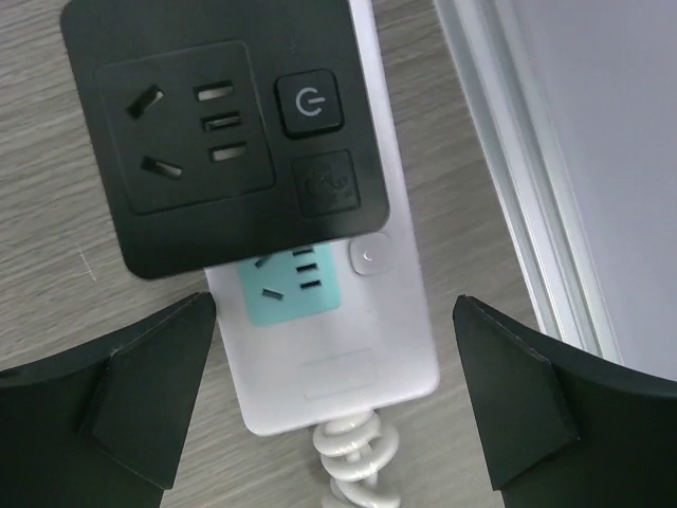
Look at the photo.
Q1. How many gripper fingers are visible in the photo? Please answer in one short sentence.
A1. Two gripper fingers are visible.

Q2. Measured from the camera, is the black plug block at (223, 127) farther than the metal rail at (529, 180)?
A2. no

Q3. Distance of the socket at (349, 350) from the lens? Tell me briefly.
A3. 155 mm from the camera.

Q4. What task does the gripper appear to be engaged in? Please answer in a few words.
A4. Handling a black socket block

Q5. Quick one: how much further out is the spot at (511, 189) than the spot at (41, 449)? Tell me briefly.
A5. Around 130 mm deeper.

Q6. Say how far the black plug block at (223, 127) is from the socket at (349, 350). Tell me briefly.
A6. Roughly 90 mm in a straight line.

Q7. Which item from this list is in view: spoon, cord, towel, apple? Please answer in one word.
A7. Cord

